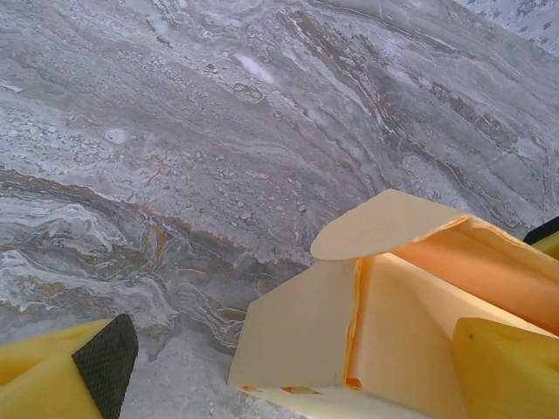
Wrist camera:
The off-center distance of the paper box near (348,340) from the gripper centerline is 15 mm to the right.
